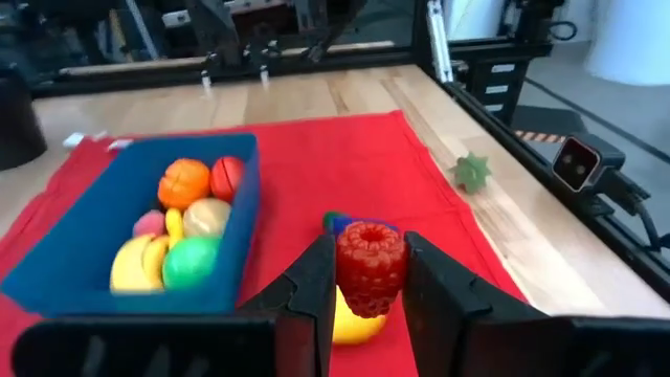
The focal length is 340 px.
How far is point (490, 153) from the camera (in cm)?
40.9
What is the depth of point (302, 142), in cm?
44.0
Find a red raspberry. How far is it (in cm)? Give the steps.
Location: (369, 268)
Edge pixels: (372, 223), (372, 316)
Size in pixels = 316 − 223 = 93 px
Physical size ≈ 2.5 cm
Depth = focal length × physical size ÷ size in pixels = 340 × 2.5 ÷ 93 = 9.1 cm
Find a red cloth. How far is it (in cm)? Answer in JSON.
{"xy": [407, 179], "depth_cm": 36.7}
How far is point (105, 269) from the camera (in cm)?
27.0
